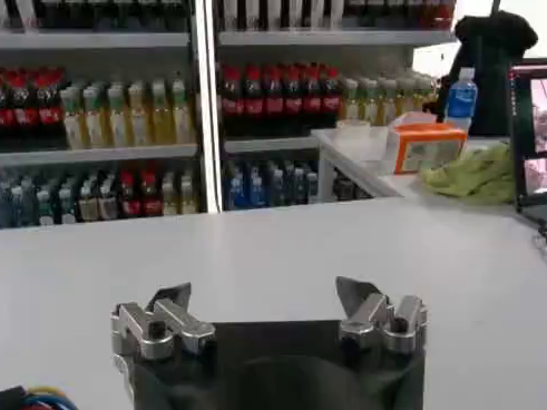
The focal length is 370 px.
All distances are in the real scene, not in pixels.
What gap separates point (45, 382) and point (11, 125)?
45.70 inches

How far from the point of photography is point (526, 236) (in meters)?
0.55

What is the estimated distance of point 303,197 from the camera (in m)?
1.45

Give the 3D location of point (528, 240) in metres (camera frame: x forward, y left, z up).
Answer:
(0.535, -0.362, -0.050)

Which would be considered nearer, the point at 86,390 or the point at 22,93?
the point at 86,390

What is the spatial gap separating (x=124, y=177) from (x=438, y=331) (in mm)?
1206

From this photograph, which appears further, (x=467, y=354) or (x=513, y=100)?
(x=513, y=100)

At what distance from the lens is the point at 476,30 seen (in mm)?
1123

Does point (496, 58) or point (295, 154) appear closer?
point (496, 58)

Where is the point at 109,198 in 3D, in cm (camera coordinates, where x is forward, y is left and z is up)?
(129.1, 58.8, 2.2)

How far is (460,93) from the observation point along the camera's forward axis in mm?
897

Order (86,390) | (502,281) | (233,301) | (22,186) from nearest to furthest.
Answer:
(86,390), (233,301), (502,281), (22,186)

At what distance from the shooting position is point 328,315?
0.38 metres

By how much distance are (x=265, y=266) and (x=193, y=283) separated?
3.64 inches

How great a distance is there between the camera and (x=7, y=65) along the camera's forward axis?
53.38 inches

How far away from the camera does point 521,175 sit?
24.08 inches

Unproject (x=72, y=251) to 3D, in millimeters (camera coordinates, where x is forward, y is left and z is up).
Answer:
(483, 271, -62)

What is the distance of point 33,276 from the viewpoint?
0.43 metres

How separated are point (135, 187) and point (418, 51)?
1354 millimetres

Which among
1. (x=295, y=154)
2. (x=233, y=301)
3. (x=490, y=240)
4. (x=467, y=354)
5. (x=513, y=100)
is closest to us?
(x=467, y=354)

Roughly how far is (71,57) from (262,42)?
76.8 cm

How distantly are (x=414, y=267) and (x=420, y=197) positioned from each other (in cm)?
25.2

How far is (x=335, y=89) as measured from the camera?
134.9 centimetres
